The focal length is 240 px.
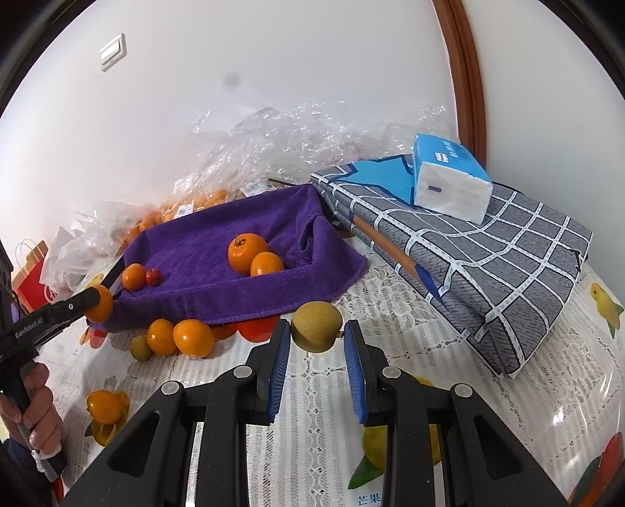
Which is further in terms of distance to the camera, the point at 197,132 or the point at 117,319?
the point at 197,132

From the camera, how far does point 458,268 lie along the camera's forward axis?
0.139 metres

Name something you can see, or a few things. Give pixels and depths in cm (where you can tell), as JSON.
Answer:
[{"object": "tray", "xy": [219, 242], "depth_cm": 32.1}, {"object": "small green fruit", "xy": [141, 348], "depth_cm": 17.3}, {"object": "yellow-brown pear", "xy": [316, 326], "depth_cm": 11.2}, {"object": "blue tissue pack", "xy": [449, 183], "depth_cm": 21.5}, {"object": "red paper bag", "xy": [29, 269]}, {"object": "folded checked cloth", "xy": [488, 250], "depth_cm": 18.1}]

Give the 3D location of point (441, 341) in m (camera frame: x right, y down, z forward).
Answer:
(0.088, 0.054, 0.149)

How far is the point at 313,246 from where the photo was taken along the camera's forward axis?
0.221 m

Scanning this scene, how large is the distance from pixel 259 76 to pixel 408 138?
0.333m

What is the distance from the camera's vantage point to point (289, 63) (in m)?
0.359

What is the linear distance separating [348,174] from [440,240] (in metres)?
0.182

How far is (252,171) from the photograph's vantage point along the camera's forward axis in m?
0.412

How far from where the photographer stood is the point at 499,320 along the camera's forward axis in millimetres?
109

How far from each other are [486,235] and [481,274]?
0.096 meters

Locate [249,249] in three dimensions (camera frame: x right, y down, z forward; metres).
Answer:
(-0.065, -0.016, 0.226)

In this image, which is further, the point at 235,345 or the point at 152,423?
the point at 235,345

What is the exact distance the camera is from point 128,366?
17.1 cm

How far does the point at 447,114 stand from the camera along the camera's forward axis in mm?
422

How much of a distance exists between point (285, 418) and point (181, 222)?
358 millimetres

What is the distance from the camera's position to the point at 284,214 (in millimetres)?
318

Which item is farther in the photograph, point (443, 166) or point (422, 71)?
point (422, 71)
